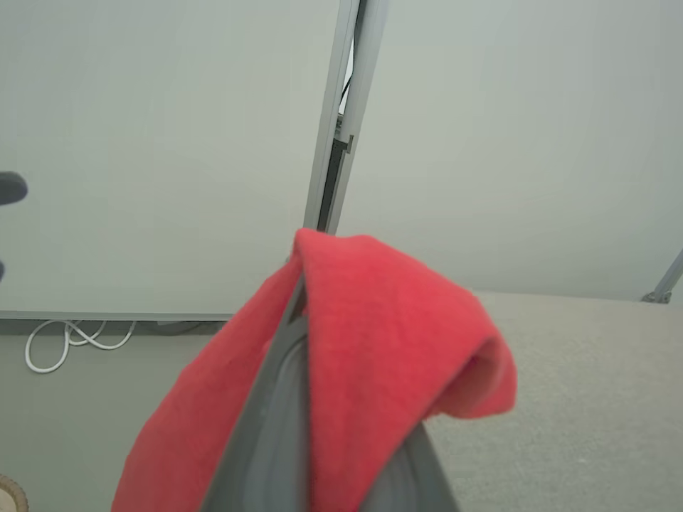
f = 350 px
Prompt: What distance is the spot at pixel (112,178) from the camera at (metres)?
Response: 0.585

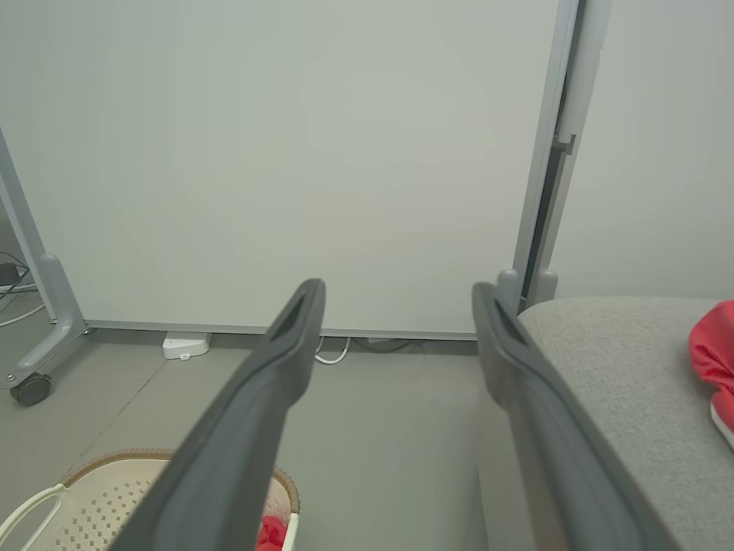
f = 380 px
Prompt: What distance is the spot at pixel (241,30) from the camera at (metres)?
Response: 0.589

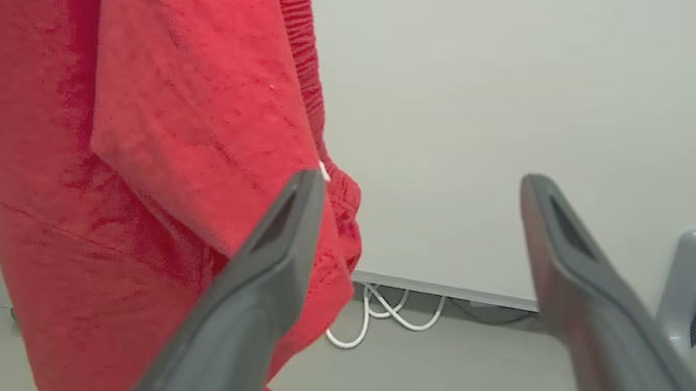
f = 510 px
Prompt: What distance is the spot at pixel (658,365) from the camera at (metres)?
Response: 0.060

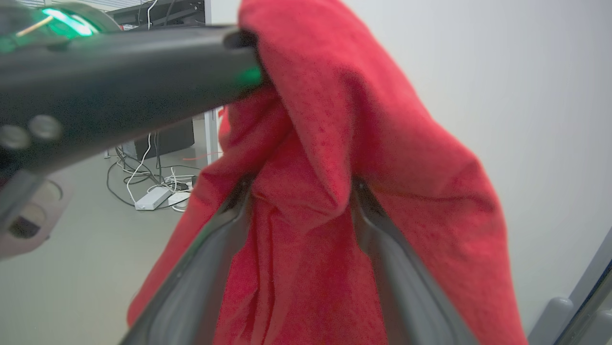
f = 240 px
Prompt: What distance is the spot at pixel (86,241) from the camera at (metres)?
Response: 0.868

